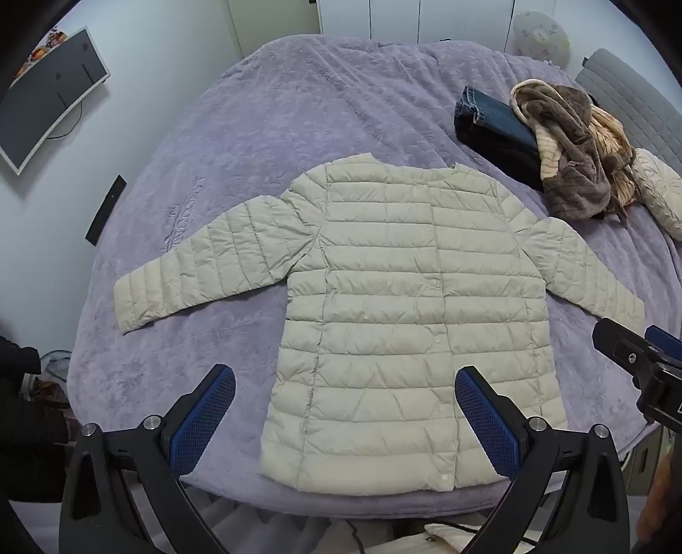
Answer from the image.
(1) Of the two, the purple bedspread located at (264, 140) and point (500, 260), which one is farther back? Don't guess: give 'None' if it isn't shown.
Solution: purple bedspread located at (264, 140)
(2) Find any jacket and give the pixel. Don't guess: give 'None' if it isn't shown.
Solution: (409, 324)
(3) How far away does point (261, 84) sit from the point where this was shot? Answer in meters.
Solution: 0.625
